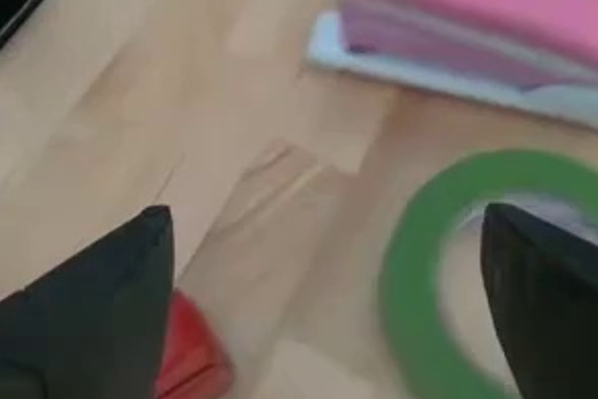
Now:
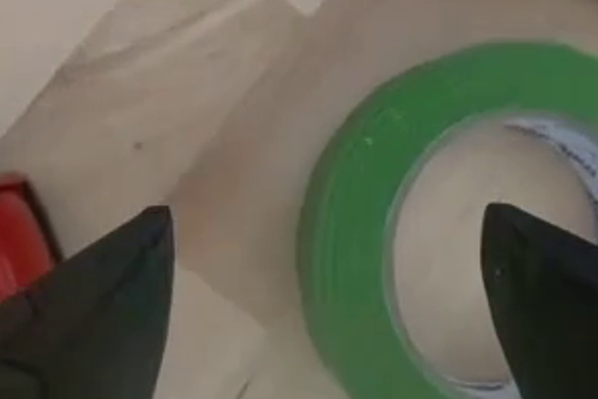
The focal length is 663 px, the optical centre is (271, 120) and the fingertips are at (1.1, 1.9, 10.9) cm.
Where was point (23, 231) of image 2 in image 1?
[199, 349]
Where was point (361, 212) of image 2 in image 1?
[412, 272]
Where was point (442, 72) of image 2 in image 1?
[446, 179]
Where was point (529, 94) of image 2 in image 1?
[511, 182]
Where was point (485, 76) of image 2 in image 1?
[474, 176]
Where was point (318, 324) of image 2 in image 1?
[404, 366]
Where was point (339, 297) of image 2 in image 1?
[412, 332]
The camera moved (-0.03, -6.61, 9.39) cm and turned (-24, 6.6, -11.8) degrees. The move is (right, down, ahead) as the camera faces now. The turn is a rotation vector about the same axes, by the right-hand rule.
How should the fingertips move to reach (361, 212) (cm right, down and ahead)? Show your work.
In image 1: (412, 272)
Lens distortion: small
Corrected for the turn = (412, 272) rotated by (24, -6.6, 11.8) degrees = (327, 9)
Disparity in y = 9 - 212 = -203 px
Pixels from centre = 9 - 120 = -111 px
Depth = (focal length × move down - pixels from centre × move ahead) / disparity = (663 × (-6.61) - (-111) × 9.39) / (-203) = (-4382.43 - (-1042.29)) / (-203) = -3340.14 / (-203) = 16.5 cm
Right of the camera = (x - centre x) × depth / focal length = (361 - 271) × 16.5 / 663 = 2.2 cm
Down from the camera = (y - centre y) × depth / focal length = (212 - 120) × 16.5 / 663 = 2.3 cm
From the fingertips = (right, down, depth) - fingertips = (2.2, 2.3, 16.5) - (1.1, 1.9, 10.9) = (1.1, 0.4, 5.6) cm
Between the fingers? no
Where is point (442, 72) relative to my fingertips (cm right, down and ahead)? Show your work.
In image 1: (446, 179)
Lens distortion: small
Corrected for the turn = (446, 179) rotated by (24, -6.6, 11.8) degrees = (385, -75)
Disparity in y = -75 - 72 = -147 px
Pixels from centre = -75 - 120 = -195 px
Depth = (focal length × move down - pixels from centre × move ahead) / disparity = (663 × (-6.61) - (-195) × 9.39) / (-147) = (-4382.43 - (-1831.05)) / (-147) = -2551.38 / (-147) = 17.4 cm
Right of the camera = (x - centre x) × depth / focal length = (442 - 271) × 17.4 / 663 = 4.5 cm
Down from the camera = (y - centre y) × depth / focal length = (72 - 120) × 17.4 / 663 = -1.3 cm
From the fingertips = (right, down, depth) - fingertips = (4.5, -1.3, 17.4) - (1.1, 1.9, 10.9) = (3.4, -3.2, 6.5) cm
Between the fingers? no
